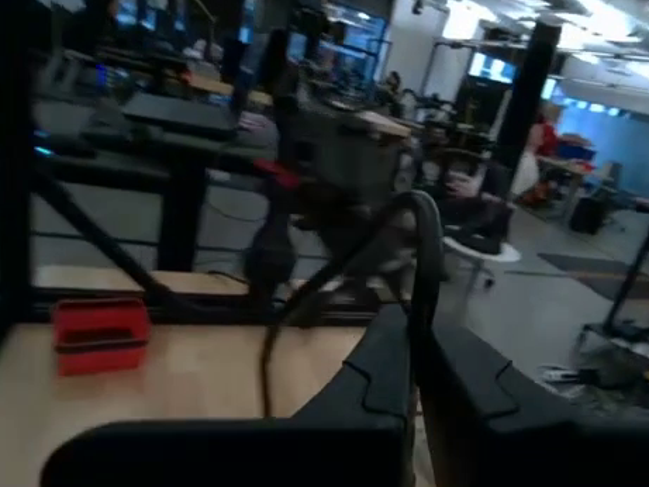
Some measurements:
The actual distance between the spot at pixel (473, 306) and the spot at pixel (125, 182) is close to 2.64 metres.
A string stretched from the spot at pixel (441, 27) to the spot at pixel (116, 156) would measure 5.24 metres.
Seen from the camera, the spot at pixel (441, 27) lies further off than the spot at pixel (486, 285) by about 1.77 metres.
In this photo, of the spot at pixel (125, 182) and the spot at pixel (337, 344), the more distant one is the spot at pixel (125, 182).
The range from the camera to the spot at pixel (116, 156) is 1.12 metres.
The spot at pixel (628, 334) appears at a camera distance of 2.81 metres.
